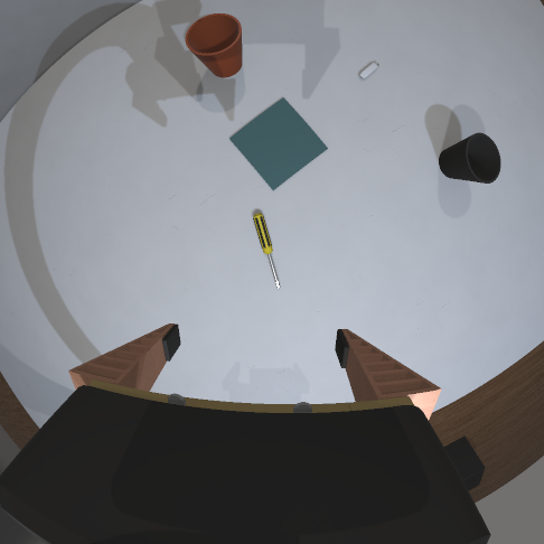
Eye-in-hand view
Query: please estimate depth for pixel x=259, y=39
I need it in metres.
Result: 0.294 metres
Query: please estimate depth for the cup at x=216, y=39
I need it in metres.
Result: 0.265 metres
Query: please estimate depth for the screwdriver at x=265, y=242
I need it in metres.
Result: 0.360 metres
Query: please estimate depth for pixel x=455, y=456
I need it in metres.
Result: 1.372 metres
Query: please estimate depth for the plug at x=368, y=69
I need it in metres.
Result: 0.295 metres
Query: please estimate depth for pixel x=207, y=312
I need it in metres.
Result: 0.405 metres
